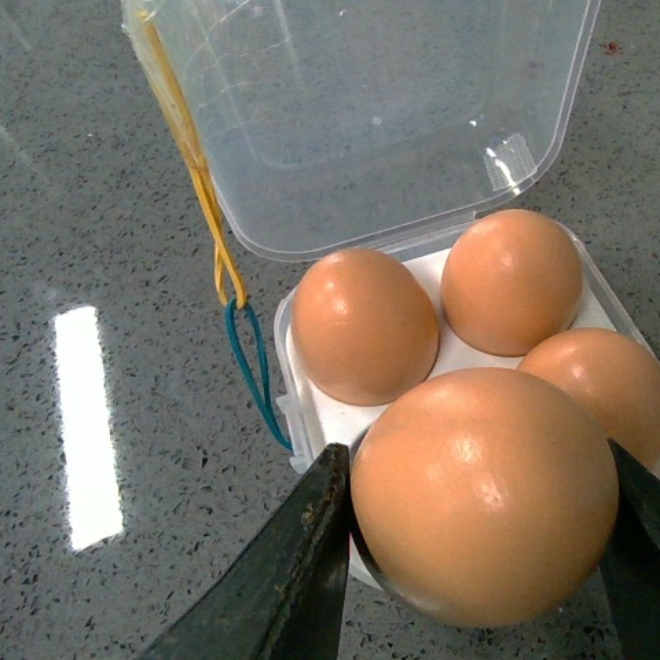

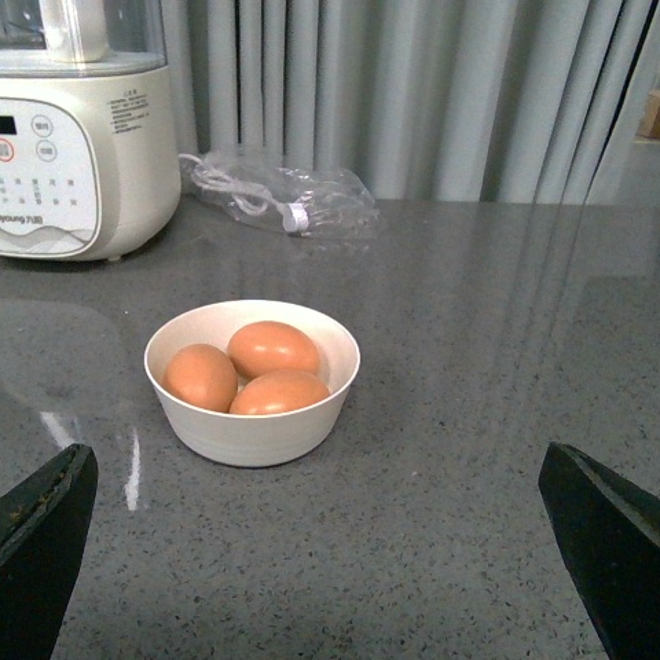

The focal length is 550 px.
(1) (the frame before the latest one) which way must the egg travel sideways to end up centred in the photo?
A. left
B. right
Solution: A. left
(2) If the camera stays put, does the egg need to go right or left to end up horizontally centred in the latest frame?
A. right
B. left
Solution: A. right
